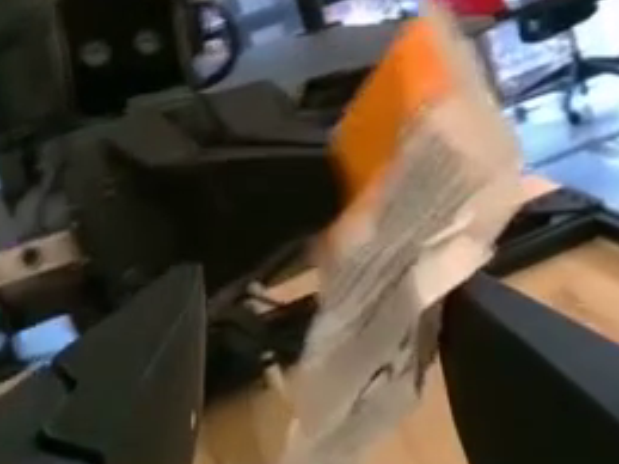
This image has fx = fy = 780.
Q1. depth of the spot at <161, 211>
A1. It's 8.1 inches away.

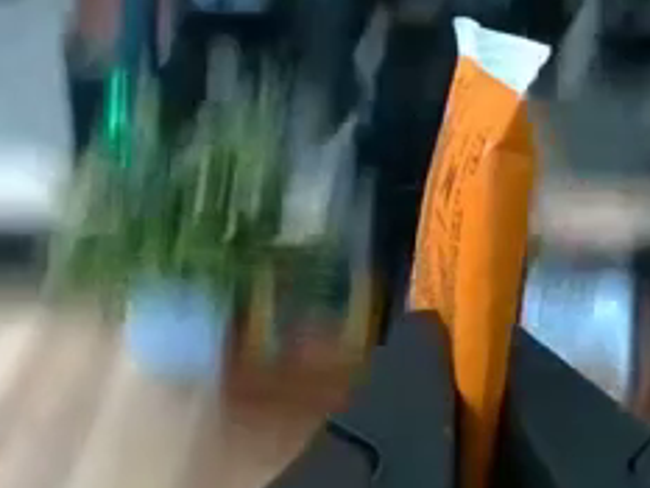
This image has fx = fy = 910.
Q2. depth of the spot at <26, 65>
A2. It's 138.6 inches away.

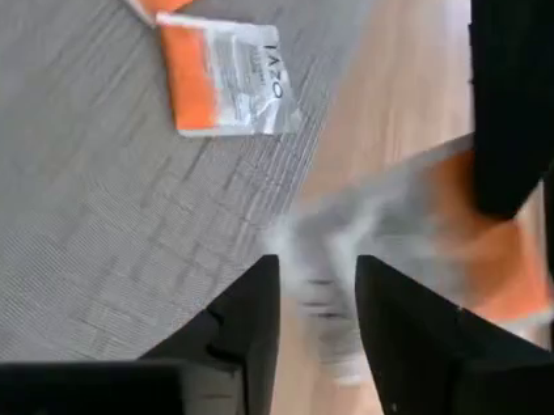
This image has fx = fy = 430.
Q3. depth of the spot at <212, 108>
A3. It's 9.0 inches away.

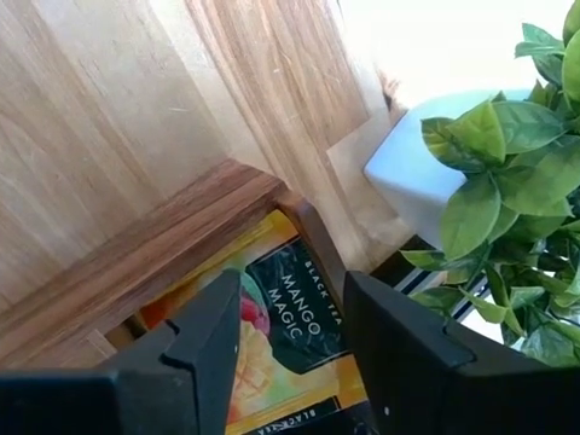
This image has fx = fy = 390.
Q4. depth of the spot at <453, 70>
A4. It's 9.4 inches away.

